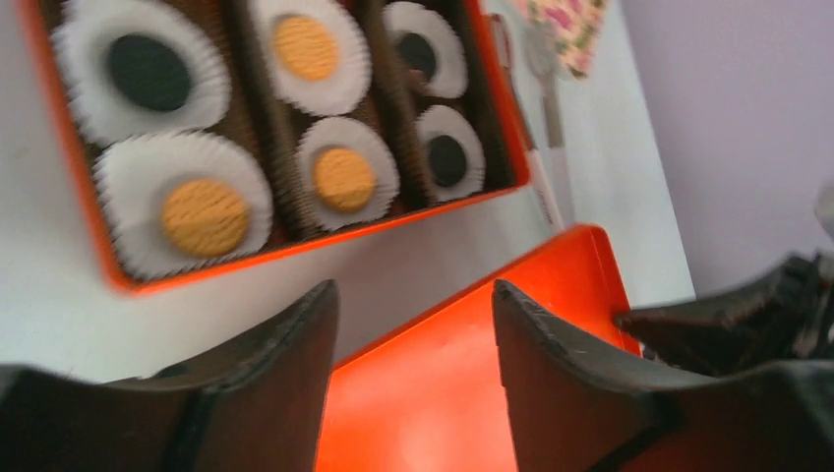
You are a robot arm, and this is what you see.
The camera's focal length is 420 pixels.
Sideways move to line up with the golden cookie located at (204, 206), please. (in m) Left 0.128 metres.
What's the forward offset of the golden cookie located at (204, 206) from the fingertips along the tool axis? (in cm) 9.5 centimetres.
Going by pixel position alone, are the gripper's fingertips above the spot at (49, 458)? Yes.
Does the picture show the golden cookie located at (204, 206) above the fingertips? Yes.
